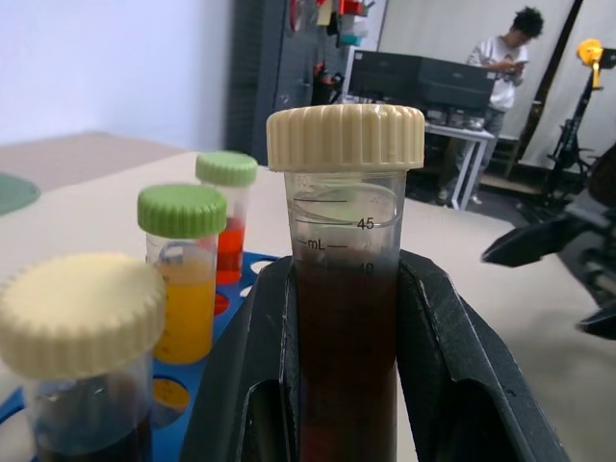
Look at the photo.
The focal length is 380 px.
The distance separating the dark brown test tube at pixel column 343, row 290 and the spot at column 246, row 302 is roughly 1.9 centimetres.
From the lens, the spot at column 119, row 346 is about 8.6 centimetres away.
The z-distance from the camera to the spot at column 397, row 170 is 7.6 centimetres.
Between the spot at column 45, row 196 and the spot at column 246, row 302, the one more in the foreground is the spot at column 246, row 302.
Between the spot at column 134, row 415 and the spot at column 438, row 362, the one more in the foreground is the spot at column 438, row 362.
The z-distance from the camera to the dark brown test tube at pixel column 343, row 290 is 7.8 centimetres.
